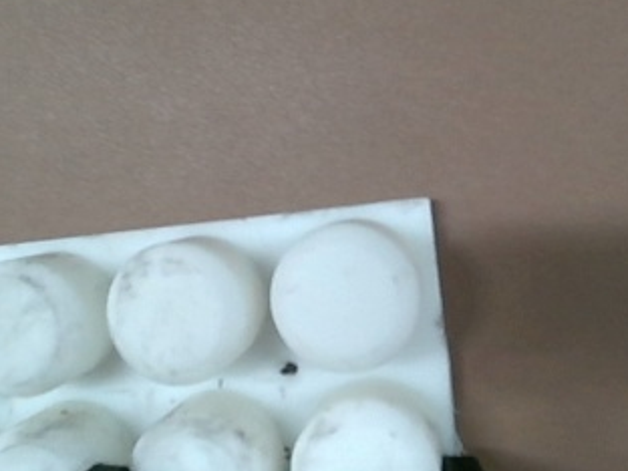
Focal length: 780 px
**In the actual world, point x=220, y=153 is how far from point x=220, y=230?**
1.7 cm.

**How far back from the lens is point x=488, y=53?**
15.5 cm.

**need distance point x=488, y=53 to point x=500, y=290**
4.8 cm.

**At what distance from the camera does point x=220, y=153 appear?**
16.8 cm.

**Give me the range from the camera to point x=220, y=230.**
16.3 cm.

